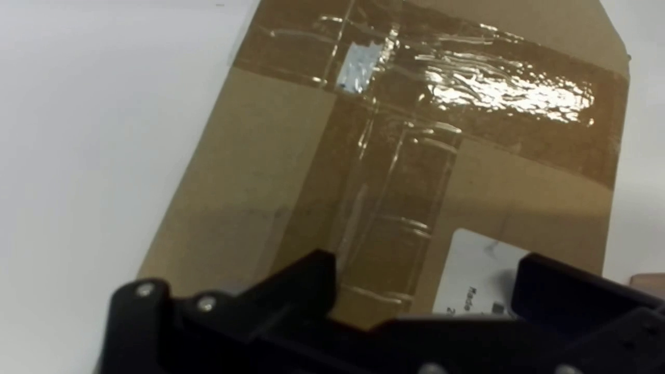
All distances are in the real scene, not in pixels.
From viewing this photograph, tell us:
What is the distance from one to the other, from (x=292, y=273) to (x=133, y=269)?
0.10 metres

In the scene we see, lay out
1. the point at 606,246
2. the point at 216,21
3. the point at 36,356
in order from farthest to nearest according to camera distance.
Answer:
the point at 216,21, the point at 606,246, the point at 36,356

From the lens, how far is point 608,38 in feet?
0.71

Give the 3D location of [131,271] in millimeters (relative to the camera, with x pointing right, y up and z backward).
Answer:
(-95, -39, -177)

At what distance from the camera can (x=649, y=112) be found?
0.21m

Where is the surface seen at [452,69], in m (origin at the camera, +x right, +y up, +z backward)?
(0.064, 0.065, -0.206)

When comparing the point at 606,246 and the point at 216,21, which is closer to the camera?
the point at 606,246

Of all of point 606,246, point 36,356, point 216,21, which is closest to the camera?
point 36,356

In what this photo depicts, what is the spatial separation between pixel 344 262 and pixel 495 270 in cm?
7.3

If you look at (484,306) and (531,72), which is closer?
(484,306)

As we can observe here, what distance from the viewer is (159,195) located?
18.6cm

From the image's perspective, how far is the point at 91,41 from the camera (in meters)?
0.20

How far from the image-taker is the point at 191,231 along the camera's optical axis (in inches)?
7.15

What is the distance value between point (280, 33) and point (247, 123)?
0.181 feet

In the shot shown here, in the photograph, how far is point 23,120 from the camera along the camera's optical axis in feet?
0.64

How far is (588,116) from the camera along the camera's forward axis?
20.4cm

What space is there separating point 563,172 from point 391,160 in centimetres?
8.9

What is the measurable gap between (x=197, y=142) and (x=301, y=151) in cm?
5.3

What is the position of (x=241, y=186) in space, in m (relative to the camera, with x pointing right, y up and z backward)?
(-0.046, 0.001, -0.187)

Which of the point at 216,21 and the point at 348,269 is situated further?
the point at 216,21

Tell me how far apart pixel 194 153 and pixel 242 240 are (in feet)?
0.17

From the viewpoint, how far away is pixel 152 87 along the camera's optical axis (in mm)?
200

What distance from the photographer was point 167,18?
21.0 centimetres
